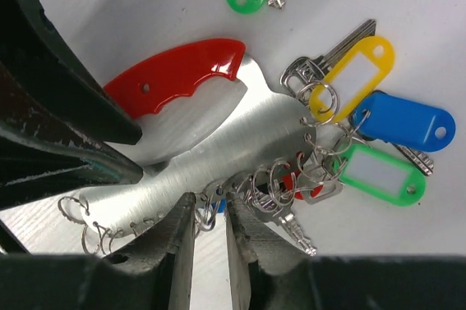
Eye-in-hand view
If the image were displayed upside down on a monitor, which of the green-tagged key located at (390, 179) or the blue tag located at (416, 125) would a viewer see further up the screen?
the green-tagged key

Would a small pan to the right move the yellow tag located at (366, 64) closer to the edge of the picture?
no

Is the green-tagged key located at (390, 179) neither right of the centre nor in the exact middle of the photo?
no

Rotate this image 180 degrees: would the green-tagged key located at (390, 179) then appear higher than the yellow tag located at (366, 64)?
yes

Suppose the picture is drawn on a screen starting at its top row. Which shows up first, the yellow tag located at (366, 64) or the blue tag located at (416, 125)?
the yellow tag

